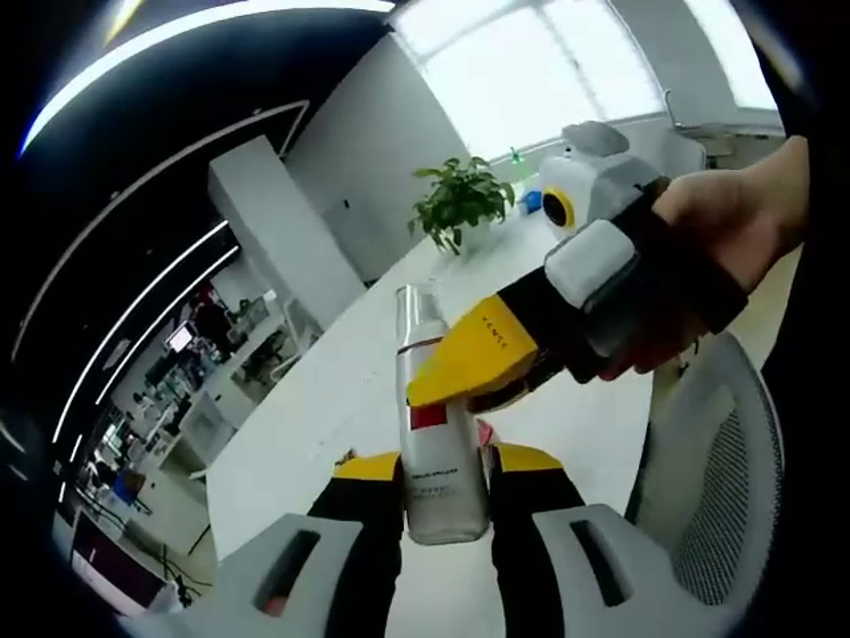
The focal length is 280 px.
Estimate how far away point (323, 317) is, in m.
2.977
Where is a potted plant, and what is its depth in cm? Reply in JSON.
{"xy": [468, 198], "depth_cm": 86.2}
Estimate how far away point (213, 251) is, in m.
4.506
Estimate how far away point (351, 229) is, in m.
3.548
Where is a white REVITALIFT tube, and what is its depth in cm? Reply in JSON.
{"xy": [441, 457], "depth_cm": 9.5}
